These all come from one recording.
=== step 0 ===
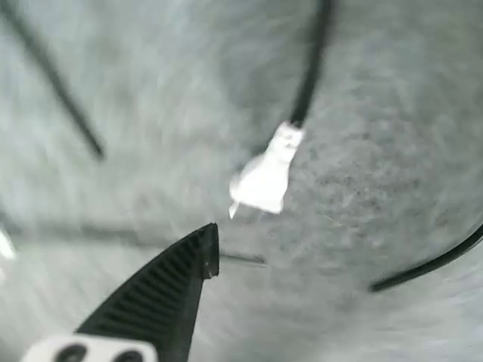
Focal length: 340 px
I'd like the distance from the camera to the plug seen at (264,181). About 15.1 centimeters.
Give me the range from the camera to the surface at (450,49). About 12.1 centimeters.
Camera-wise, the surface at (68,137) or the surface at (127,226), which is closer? The surface at (68,137).
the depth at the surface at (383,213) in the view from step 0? About 16.3 centimeters.
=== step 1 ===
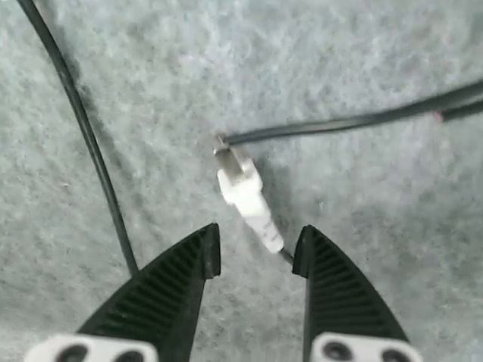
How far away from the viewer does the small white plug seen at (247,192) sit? About 12.9 centimeters.
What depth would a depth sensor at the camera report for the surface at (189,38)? About 11.8 centimeters.
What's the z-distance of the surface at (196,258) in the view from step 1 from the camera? About 10.9 centimeters.
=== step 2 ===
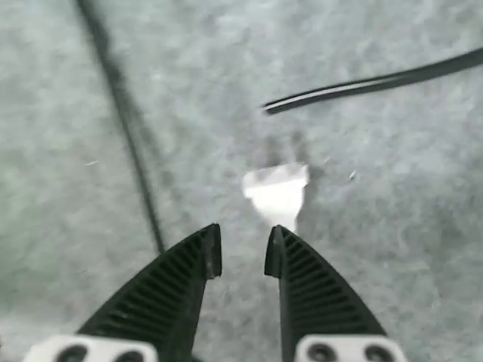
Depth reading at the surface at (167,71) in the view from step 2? About 12.9 centimeters.
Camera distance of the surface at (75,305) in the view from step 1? About 20.2 centimeters.
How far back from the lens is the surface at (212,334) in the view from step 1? About 19.5 centimeters.
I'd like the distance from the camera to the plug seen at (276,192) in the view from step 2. About 14.5 centimeters.
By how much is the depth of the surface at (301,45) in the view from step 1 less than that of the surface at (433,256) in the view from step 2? 3.2 centimeters.
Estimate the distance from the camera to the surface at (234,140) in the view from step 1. About 13.3 centimeters.
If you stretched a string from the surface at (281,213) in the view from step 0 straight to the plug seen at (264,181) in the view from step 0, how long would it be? About 2.3 centimeters.
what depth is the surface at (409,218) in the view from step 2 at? About 13.9 centimeters.
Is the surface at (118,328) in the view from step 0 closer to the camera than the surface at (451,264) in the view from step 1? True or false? True.
